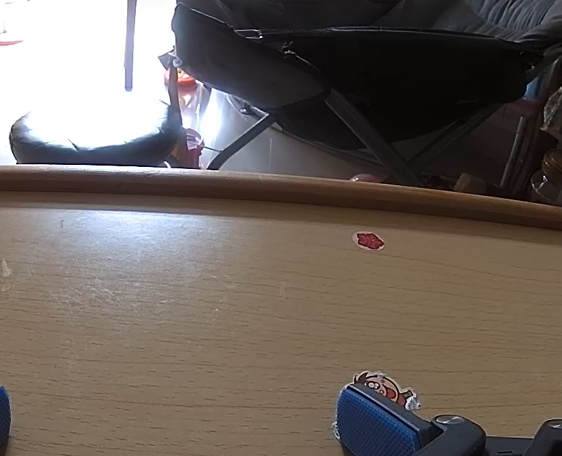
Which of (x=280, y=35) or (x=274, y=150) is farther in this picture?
(x=274, y=150)

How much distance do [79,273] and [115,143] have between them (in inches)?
23.65

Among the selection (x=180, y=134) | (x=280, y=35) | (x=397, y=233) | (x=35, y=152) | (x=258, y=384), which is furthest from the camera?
(x=180, y=134)

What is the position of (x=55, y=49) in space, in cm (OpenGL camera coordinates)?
(-100.0, 85.2, -210.4)

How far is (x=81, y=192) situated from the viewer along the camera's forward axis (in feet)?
0.831

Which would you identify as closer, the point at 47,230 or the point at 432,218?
the point at 47,230

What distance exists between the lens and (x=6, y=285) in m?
0.188

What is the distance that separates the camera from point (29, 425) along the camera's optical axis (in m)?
0.138

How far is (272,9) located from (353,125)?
458 millimetres

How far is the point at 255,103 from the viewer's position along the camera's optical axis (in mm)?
712

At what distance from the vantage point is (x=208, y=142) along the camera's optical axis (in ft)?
4.257

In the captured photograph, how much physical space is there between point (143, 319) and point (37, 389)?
0.049m

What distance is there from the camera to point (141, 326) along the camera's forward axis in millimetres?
183

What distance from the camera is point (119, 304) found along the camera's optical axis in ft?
0.624

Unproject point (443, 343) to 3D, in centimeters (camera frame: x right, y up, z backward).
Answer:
(6.8, -4.5, -20.0)

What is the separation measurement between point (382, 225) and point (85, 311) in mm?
156

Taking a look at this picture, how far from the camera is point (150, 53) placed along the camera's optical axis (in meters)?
1.759

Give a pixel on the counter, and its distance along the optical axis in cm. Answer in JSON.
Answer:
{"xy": [185, 288], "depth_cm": 20.5}

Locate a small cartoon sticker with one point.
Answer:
(380, 385)
